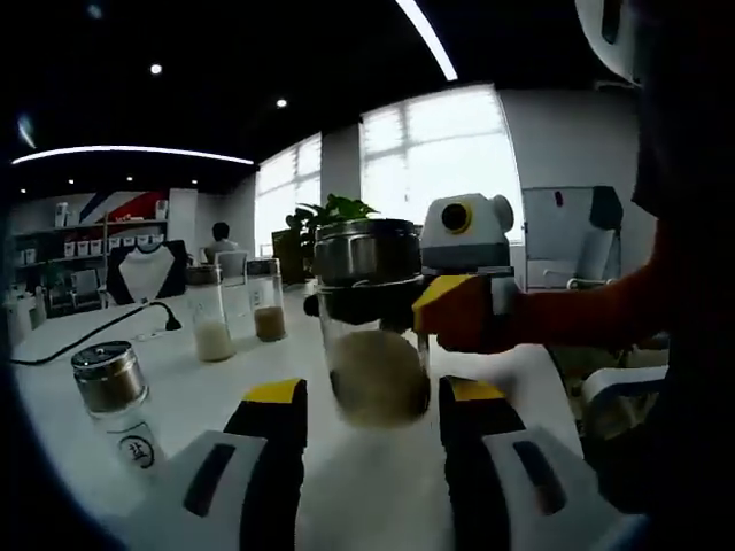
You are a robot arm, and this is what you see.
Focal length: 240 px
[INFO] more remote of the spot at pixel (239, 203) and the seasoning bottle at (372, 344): the spot at pixel (239, 203)
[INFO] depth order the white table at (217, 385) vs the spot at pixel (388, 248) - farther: the white table at (217, 385)
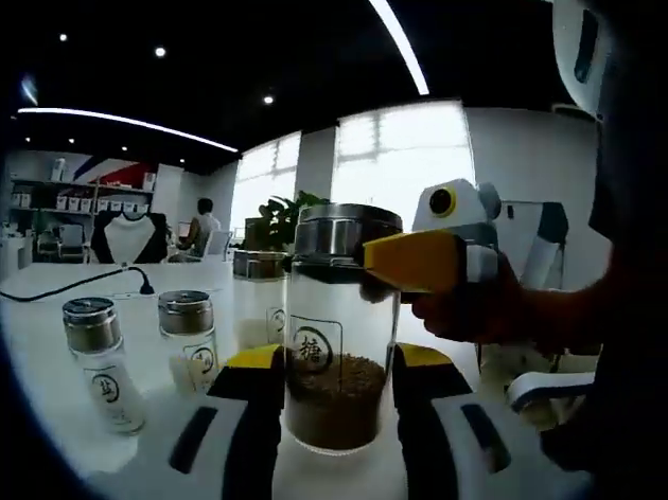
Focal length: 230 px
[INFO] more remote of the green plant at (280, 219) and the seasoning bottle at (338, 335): the green plant
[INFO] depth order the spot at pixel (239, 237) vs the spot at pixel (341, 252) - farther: the spot at pixel (239, 237)
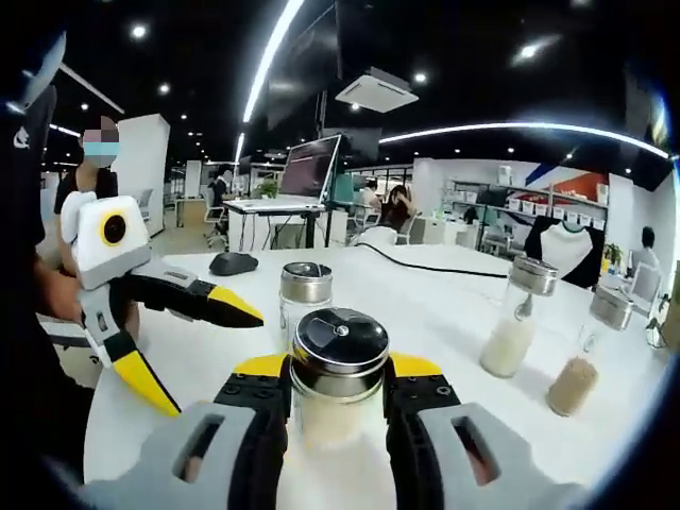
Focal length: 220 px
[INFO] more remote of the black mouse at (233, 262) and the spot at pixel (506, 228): the spot at pixel (506, 228)
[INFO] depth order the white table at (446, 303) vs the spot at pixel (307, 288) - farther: the white table at (446, 303)
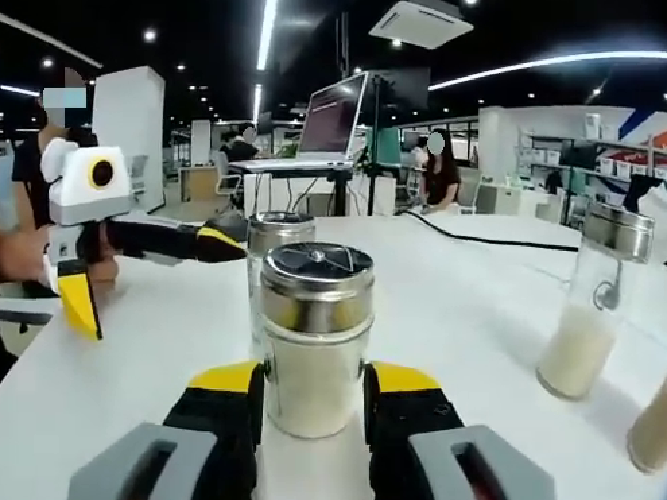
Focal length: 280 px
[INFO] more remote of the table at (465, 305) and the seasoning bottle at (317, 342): the table
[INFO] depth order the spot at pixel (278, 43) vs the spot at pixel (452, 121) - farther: the spot at pixel (452, 121)
